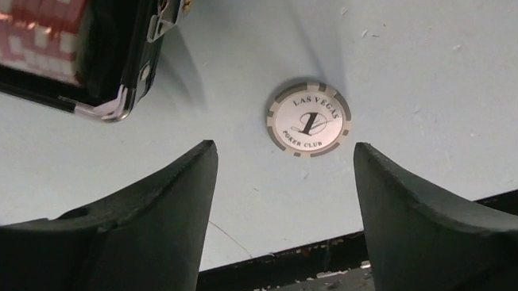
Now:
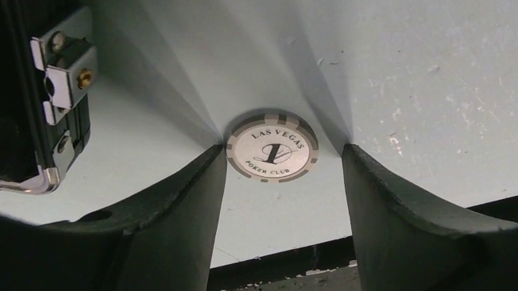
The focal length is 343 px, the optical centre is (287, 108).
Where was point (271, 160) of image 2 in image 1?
[306, 131]
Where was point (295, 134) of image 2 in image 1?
[332, 102]
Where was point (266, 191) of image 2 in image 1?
[295, 169]
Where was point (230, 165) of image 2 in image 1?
[267, 136]
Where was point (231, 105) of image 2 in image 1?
[281, 69]
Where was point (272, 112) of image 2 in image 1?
[314, 81]
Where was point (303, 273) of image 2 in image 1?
[314, 275]
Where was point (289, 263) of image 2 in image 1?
[301, 264]
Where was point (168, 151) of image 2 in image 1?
[213, 115]
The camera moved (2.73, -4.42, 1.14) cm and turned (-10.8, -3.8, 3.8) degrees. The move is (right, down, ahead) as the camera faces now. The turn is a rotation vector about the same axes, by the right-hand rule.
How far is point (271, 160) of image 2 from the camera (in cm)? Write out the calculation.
Same point in image 1: (306, 131)
Lens distortion: small
With the camera's turn undone = (306, 131) rotated by (10.8, 3.8, -3.8) degrees = (328, 64)
Parallax in y = 64 - 160 = -96 px
Pixels from centre = 64 - 108 = -44 px
Depth = (focal length × move down - pixels from centre × move ahead) / parallax = (343 × (-4.42) - (-44) × 1.14) / (-96) = (-1516.06 - (-50.16)) / (-96) = -1465.9 / (-96) = 15.3 cm
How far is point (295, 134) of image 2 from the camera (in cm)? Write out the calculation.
Same point in image 1: (332, 102)
Lens distortion: small
With the camera's turn undone = (332, 102) rotated by (10.8, 3.8, -3.8) degrees = (354, 32)
Parallax in y = 32 - 134 = -102 px
Pixels from centre = 32 - 108 = -76 px
Depth = (focal length × move down - pixels from centre × move ahead) / parallax = (343 × (-4.42) - (-76) × 1.14) / (-102) = (-1516.06 - (-86.64)) / (-102) = -1429.42 / (-102) = 14.0 cm
